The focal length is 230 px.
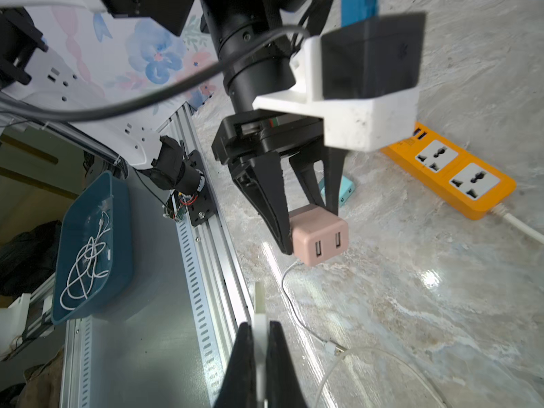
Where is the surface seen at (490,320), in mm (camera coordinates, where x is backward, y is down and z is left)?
(-259, 119, -239)

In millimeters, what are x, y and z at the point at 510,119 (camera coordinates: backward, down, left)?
(-311, -102, -310)

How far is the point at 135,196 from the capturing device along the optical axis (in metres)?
0.676

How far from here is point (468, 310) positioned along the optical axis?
0.269m

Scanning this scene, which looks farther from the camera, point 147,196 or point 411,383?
point 147,196

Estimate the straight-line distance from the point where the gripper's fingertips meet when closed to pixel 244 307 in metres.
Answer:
0.330

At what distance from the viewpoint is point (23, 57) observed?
253 millimetres

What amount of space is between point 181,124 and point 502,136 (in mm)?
698

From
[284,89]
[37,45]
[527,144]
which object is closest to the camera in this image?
[284,89]

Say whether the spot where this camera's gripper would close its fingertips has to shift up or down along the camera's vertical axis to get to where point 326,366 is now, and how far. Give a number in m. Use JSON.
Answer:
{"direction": "down", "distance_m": 0.157}

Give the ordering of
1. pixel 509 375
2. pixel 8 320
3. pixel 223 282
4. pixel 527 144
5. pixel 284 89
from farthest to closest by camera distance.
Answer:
pixel 8 320 > pixel 223 282 > pixel 527 144 > pixel 509 375 > pixel 284 89

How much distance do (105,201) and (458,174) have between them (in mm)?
845

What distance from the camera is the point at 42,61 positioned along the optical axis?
0.883ft

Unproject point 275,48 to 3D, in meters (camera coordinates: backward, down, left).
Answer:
(-0.165, -0.104, -0.002)

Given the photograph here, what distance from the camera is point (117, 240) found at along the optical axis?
539mm

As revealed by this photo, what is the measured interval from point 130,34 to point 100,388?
767mm

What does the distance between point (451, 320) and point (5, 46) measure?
581 millimetres

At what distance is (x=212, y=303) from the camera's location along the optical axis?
430mm

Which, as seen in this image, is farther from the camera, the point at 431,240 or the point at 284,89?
the point at 431,240

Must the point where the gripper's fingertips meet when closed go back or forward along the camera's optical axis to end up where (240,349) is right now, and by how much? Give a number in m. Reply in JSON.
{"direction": "back", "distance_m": 0.018}

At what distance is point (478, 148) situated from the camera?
1.039 ft

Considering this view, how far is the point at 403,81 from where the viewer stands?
8.8 centimetres

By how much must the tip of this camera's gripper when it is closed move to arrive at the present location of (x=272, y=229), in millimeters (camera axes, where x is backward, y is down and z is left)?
(-92, -31, -3)

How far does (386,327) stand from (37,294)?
0.918 m

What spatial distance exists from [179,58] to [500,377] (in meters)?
0.821

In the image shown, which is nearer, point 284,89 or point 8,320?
point 284,89

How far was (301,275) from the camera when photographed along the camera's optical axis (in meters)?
0.371
